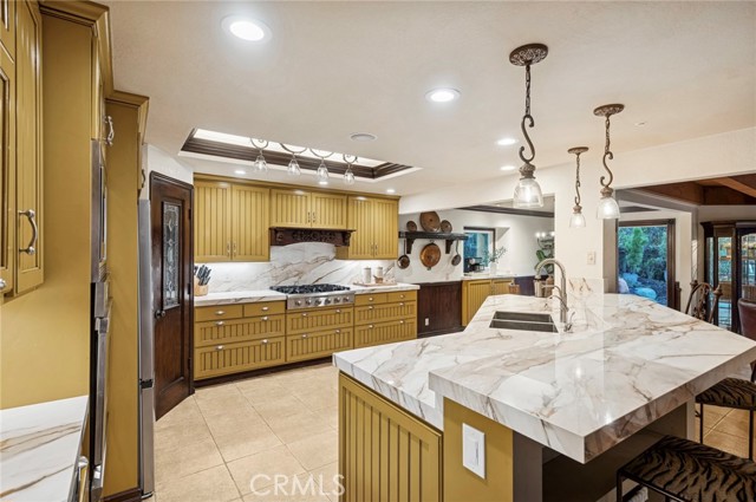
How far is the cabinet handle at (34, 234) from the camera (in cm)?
99.0
